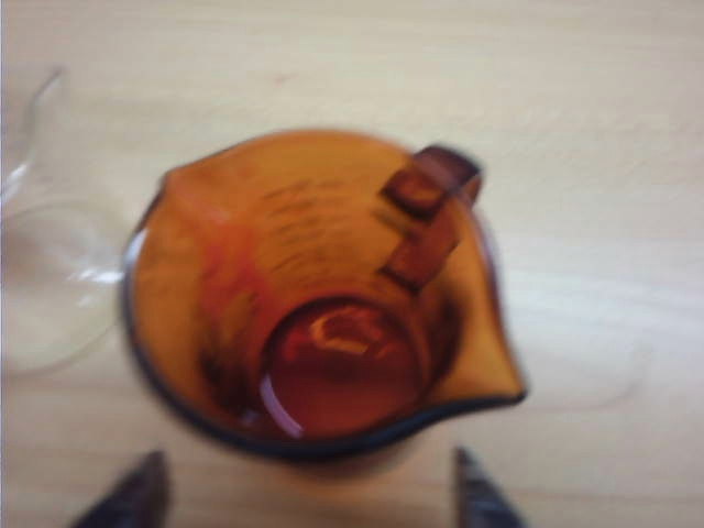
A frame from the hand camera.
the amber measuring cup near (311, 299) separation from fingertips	5.0cm
